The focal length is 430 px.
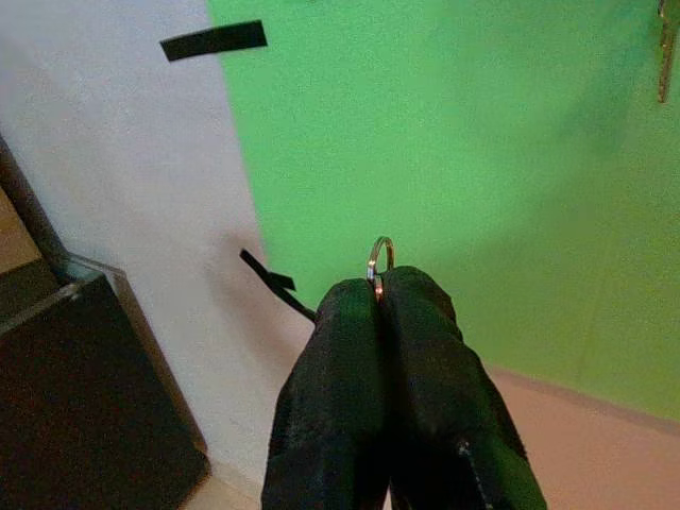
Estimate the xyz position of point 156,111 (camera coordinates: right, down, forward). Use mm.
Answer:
(-173, -133, 404)

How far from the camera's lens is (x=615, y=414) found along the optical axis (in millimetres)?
306

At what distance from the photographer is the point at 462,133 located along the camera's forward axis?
262 mm

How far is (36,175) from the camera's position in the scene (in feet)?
2.051

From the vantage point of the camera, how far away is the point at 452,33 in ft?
0.779

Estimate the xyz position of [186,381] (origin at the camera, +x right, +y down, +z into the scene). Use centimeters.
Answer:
(-26.6, 22.8, 74.7)

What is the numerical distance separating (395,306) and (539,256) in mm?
228

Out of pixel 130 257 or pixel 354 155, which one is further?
pixel 130 257

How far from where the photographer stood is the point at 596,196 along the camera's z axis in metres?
0.239

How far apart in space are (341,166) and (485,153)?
10.7 cm

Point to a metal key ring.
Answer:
(379,256)

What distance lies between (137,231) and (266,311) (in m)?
0.212

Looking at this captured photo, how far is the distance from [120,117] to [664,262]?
0.477 metres

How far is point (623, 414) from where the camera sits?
303mm

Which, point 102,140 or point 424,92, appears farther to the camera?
point 102,140

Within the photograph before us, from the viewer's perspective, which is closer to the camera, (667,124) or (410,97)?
(667,124)

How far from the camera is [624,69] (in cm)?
20.5

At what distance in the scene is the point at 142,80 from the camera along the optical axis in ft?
1.288
